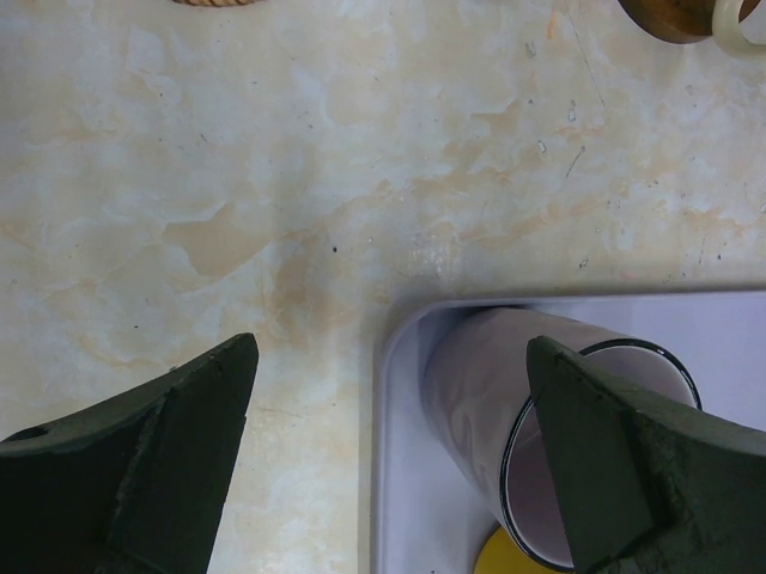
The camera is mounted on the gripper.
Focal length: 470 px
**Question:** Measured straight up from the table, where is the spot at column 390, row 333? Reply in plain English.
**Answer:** Its height is 0.0 cm.

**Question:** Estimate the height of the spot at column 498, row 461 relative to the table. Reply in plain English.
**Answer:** Its height is 8.6 cm.

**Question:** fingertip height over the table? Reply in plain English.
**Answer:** The drop is 7.7 cm.

